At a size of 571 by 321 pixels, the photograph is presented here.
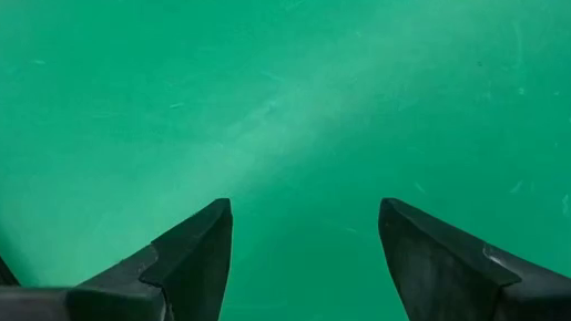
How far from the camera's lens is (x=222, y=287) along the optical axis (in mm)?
93

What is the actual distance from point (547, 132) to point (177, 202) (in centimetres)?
23.0

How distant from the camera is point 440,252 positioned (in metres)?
0.075

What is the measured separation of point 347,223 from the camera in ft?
0.713

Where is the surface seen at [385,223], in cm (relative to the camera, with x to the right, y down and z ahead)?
(2.8, 1.8, 10.4)

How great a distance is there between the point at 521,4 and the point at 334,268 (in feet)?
0.666

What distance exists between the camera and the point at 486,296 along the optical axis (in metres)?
0.062

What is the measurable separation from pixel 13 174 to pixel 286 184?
170 mm

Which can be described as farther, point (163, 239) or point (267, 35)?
point (267, 35)

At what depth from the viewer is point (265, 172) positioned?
0.717 feet

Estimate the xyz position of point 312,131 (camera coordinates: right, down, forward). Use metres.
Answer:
(0.016, -0.018, 0.221)

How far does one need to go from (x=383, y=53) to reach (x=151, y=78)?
0.479 feet

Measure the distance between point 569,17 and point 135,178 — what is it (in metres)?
0.289

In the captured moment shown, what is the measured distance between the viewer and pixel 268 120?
221 millimetres

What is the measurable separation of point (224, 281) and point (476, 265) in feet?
0.194

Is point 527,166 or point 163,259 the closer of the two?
point 163,259

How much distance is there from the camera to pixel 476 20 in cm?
22.7

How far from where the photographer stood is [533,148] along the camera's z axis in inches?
8.76

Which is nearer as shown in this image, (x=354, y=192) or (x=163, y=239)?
(x=163, y=239)

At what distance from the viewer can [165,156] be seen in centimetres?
21.8

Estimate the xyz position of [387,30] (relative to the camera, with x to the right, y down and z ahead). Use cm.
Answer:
(6.4, -8.2, 22.6)
